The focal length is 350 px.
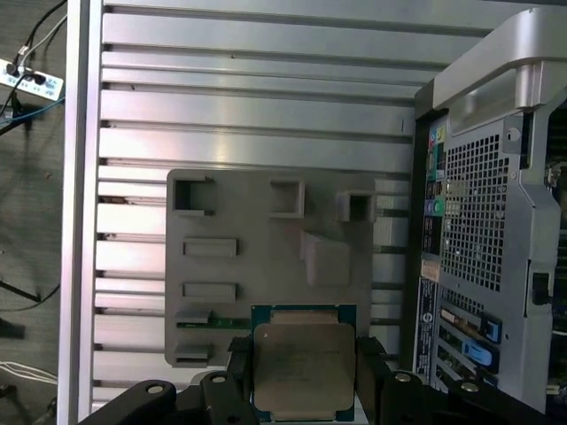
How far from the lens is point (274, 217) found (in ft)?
1.20

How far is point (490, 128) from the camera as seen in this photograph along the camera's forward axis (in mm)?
255

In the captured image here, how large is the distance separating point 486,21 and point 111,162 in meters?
0.43

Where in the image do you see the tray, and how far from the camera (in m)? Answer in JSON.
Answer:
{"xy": [266, 257], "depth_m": 0.368}

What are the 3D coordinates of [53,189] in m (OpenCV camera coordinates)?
(-0.774, -0.091, 1.168)

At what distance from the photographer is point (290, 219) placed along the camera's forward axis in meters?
0.37

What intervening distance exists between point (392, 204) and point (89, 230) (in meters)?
0.32

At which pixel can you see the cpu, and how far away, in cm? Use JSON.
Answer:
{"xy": [301, 354], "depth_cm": 14.2}

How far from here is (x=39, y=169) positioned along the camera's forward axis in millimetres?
1163

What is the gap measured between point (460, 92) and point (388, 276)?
7.72 inches

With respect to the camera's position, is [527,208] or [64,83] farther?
[64,83]

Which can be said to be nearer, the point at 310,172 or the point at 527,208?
the point at 527,208

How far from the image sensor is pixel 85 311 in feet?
1.21

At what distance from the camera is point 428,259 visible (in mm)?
345

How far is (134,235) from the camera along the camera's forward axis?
0.37 metres

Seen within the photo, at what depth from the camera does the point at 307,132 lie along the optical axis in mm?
373

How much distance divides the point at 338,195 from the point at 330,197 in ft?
0.06

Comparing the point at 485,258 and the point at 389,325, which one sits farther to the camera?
the point at 389,325

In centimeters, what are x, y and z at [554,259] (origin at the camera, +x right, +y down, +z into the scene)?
(16.4, 2.6, 21.0)
